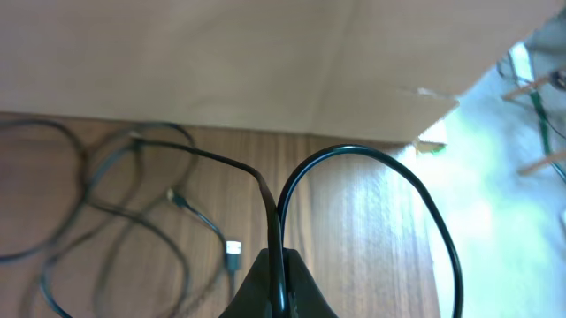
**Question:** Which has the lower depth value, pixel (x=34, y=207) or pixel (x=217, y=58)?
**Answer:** pixel (x=217, y=58)

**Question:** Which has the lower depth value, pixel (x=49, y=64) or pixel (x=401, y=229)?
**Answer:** pixel (x=49, y=64)

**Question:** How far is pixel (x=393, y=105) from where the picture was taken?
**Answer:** about 12.2 inches

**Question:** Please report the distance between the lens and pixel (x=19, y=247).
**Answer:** about 11.7 inches

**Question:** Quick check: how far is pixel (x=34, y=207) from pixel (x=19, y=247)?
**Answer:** about 1.7 inches

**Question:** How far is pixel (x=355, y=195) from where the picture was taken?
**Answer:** about 13.9 inches

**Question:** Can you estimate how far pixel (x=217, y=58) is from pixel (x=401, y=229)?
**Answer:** about 11.0 inches

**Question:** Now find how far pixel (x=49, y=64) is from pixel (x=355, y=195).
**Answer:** about 13.9 inches

